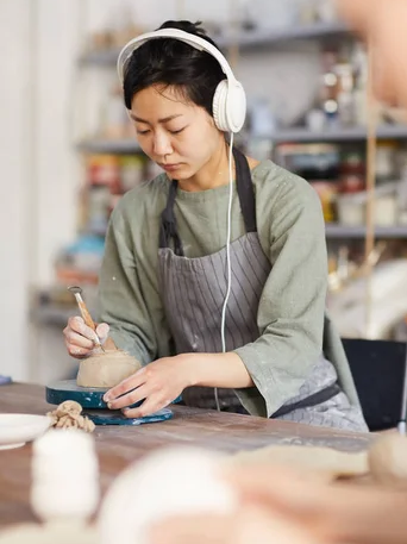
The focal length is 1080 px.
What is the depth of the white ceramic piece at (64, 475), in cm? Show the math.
Endpoints: (64, 429), (64, 519)
Real span ~ 10.5 cm
Span in pixels = 519 - 429 = 90 px
Distance = focal length * real span / span in pixels = 1080 * 10.5 / 90 = 126.0 cm
